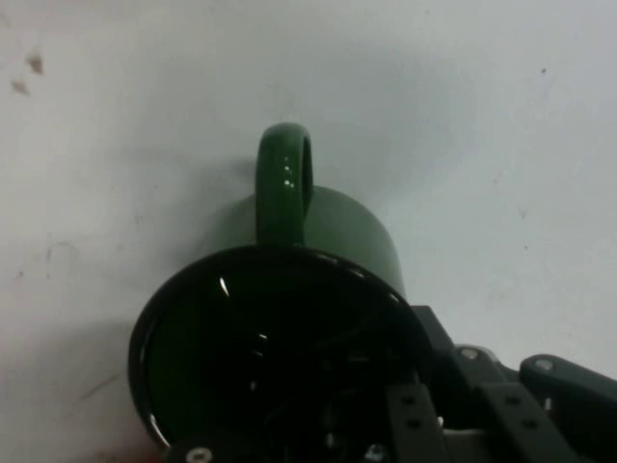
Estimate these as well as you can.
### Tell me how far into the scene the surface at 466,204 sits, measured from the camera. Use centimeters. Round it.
approximately 26cm

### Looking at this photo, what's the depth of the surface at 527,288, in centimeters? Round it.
approximately 27cm

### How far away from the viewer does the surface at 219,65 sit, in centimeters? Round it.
approximately 24cm

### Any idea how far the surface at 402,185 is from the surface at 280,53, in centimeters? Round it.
approximately 8cm

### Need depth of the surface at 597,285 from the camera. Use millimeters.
approximately 267mm

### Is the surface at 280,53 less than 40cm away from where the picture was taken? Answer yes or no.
yes

